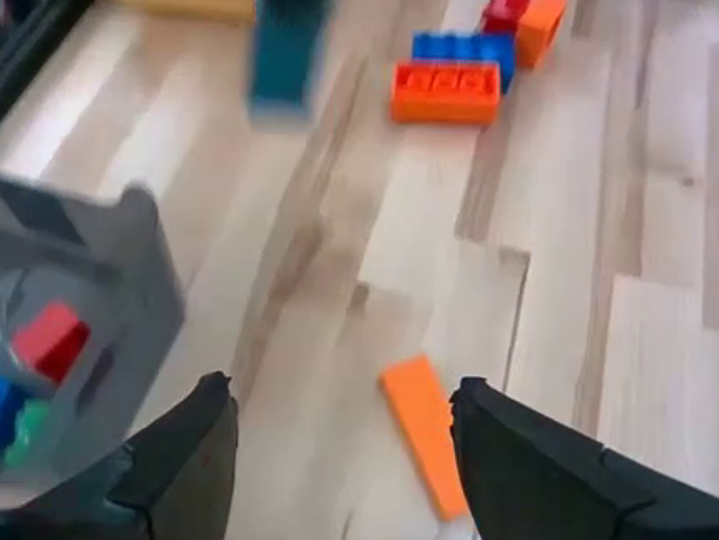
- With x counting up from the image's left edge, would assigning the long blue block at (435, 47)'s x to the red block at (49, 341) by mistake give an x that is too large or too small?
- Too large
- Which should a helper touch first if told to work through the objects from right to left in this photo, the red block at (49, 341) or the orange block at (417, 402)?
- The orange block
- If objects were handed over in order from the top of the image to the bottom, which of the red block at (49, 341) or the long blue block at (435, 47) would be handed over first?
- The long blue block
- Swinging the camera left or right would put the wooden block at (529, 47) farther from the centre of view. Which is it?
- Left
